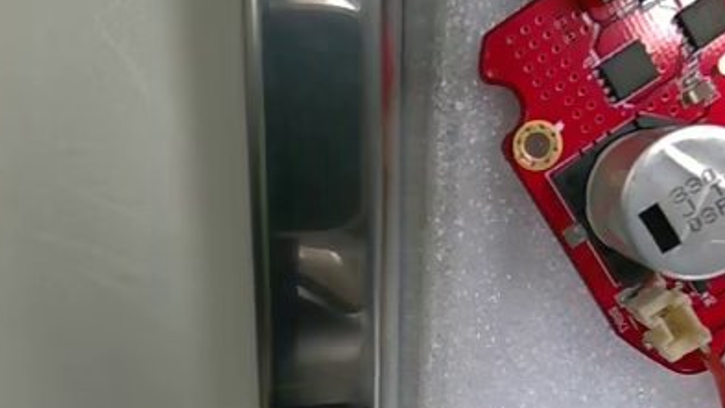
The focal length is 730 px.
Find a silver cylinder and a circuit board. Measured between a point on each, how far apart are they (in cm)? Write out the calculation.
Silver cylinder: pixel (698, 200), depth: about 7.5 cm
Circuit board: pixel (722, 26), depth: about 8.5 cm
Difference across the image: about 2.3 cm
Depth difference = 8.5 - 7.5 = 1.0 cm
Distance = sqrt(difference across the image^2 + depth difference^2) = sqrt(2.3^2 + 1.0^2) = 2.5 cm
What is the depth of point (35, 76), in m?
0.089
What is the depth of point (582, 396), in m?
0.105
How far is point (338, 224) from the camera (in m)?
0.071
